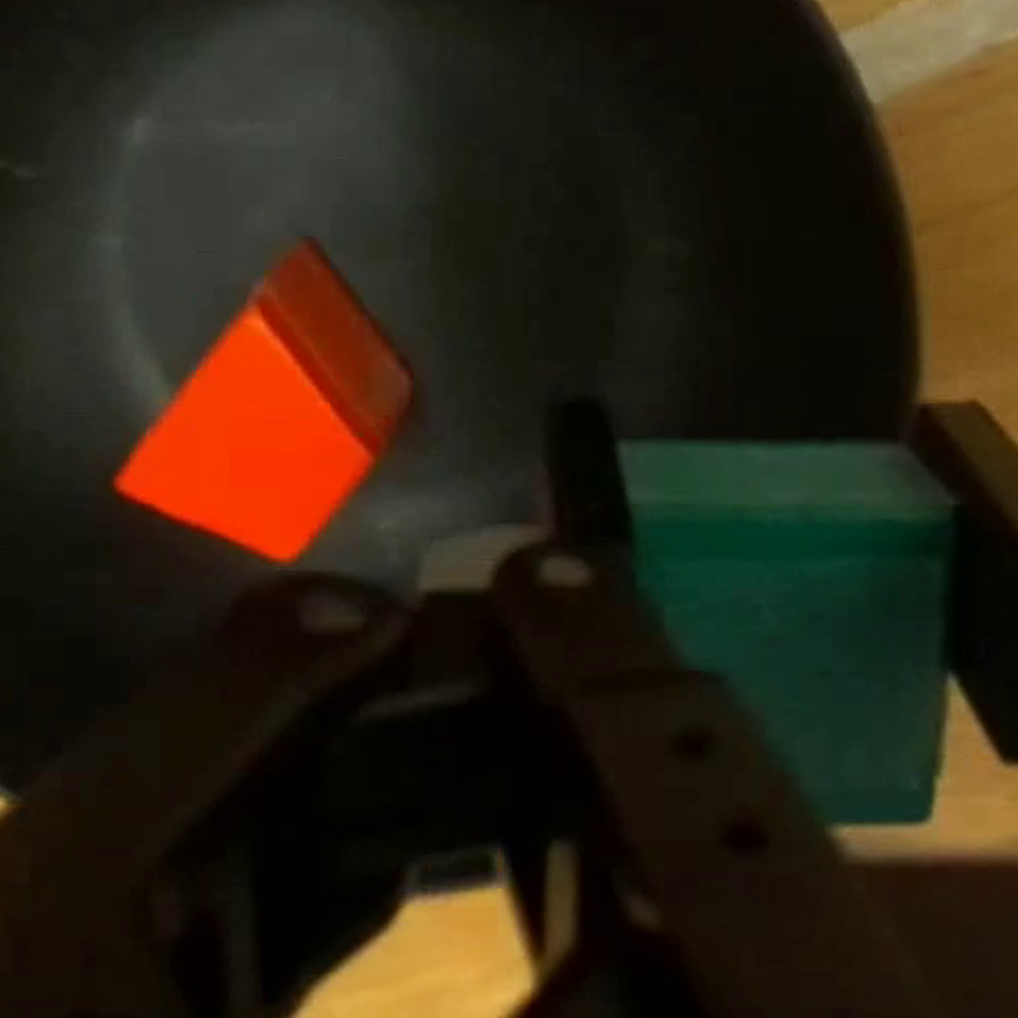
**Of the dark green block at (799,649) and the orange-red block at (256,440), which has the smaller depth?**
dark green block

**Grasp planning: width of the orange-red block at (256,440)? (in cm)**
3.2

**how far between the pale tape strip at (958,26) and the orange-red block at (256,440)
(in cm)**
13.2

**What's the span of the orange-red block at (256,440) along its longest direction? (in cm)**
4.7

